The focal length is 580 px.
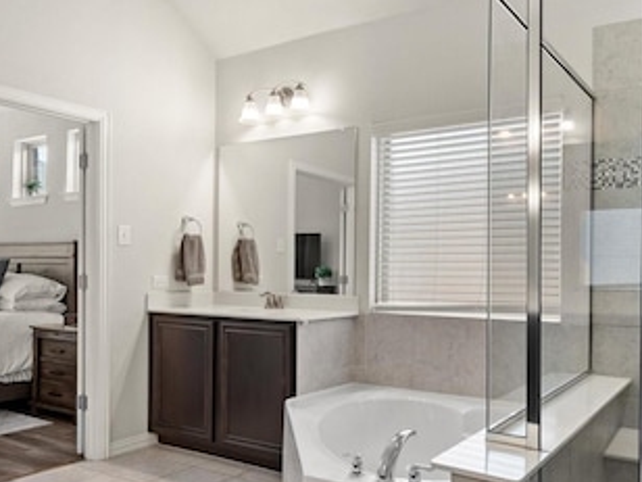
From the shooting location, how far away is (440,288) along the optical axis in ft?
10.1

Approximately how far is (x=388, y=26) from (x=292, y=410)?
217cm

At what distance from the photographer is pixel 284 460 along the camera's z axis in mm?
2870

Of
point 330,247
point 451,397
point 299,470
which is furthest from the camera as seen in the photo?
point 330,247

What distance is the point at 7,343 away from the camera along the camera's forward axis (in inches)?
185

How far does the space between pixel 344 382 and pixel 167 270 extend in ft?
4.68

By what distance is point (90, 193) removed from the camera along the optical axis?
3.64 meters

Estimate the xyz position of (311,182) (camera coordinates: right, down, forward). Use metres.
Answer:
(-0.03, -0.35, 3.66)

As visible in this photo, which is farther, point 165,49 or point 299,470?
point 165,49

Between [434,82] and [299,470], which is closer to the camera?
[299,470]

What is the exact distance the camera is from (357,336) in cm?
340

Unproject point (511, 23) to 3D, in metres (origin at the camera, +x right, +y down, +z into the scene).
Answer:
(0.59, -0.66, 1.73)

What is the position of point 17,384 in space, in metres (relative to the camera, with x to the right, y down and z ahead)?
(-2.26, 1.11, 4.79)

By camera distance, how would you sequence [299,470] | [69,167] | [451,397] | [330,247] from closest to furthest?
[299,470], [451,397], [330,247], [69,167]

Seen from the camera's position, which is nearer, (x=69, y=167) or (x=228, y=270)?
(x=228, y=270)

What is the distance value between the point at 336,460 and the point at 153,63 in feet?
9.33

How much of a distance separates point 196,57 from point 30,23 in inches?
41.8

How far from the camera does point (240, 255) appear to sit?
4026 mm

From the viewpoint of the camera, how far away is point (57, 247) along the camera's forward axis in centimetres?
541

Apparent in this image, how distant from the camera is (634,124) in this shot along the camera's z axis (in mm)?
1510

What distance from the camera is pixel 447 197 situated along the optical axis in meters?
3.08

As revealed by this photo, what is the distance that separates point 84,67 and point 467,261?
2417 millimetres

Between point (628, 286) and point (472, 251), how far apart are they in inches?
57.3
